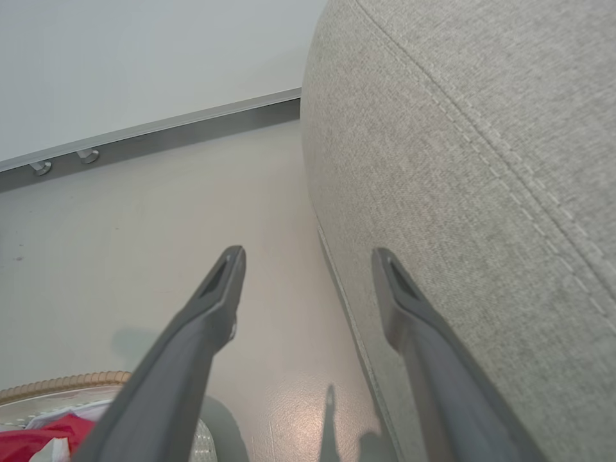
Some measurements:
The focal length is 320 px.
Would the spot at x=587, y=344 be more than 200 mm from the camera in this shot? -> no
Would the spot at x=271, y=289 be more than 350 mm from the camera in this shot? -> yes
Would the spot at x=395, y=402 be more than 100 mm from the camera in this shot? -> yes
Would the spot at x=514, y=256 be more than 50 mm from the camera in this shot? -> yes
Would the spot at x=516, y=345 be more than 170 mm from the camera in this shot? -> no
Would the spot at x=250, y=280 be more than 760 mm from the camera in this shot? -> no
